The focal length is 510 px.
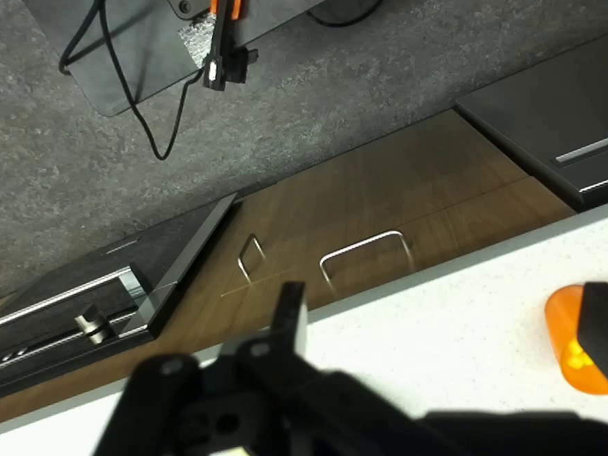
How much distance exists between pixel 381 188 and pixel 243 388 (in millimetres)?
759

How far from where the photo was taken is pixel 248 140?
1.367m

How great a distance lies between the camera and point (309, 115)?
132.0cm

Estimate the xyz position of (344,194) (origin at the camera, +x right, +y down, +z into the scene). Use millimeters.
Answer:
(73, -60, 916)

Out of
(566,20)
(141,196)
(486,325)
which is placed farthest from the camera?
(141,196)

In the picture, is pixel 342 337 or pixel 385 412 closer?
pixel 385 412

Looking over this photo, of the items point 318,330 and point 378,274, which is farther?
point 378,274

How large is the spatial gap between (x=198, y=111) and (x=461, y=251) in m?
1.001

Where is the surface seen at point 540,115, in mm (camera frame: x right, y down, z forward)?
(366, -174, 762)

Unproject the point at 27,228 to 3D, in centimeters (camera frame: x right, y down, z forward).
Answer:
(-81.1, 0.1, 155.5)

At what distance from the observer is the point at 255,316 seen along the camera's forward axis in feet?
2.002

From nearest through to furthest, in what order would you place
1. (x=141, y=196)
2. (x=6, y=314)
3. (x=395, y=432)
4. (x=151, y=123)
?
1. (x=395, y=432)
2. (x=6, y=314)
3. (x=151, y=123)
4. (x=141, y=196)

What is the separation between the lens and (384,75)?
1.253 m

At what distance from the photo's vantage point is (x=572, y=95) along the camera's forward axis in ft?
2.572

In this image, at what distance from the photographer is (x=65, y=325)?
86.9 cm

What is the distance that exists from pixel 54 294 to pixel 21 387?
217 millimetres

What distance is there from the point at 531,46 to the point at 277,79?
2.037ft

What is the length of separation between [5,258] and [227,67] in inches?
54.42

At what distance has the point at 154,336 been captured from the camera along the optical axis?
2.298ft

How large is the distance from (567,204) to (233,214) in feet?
2.643

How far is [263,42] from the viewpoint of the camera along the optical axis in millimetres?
1265

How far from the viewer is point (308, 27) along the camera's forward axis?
123.7 centimetres

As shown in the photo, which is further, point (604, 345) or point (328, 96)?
point (328, 96)
